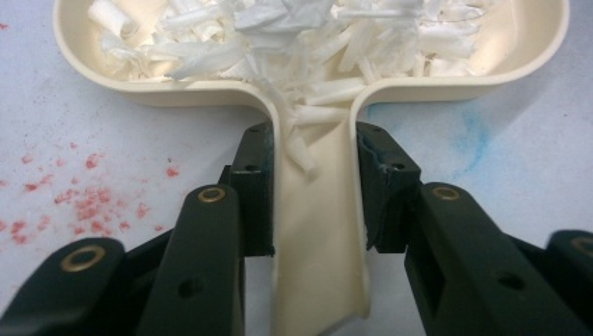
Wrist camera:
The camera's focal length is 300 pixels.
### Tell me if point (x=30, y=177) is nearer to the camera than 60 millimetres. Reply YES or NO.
NO.

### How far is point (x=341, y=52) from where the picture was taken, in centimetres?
9.6 centimetres, roughly.

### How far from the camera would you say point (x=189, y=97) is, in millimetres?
Its depth is about 94 millimetres.

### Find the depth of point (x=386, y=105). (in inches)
The camera is 4.6 inches from point (x=386, y=105).

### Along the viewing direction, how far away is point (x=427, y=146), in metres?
It's roughly 0.114 metres from the lens.

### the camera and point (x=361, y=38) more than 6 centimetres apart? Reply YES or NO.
YES.

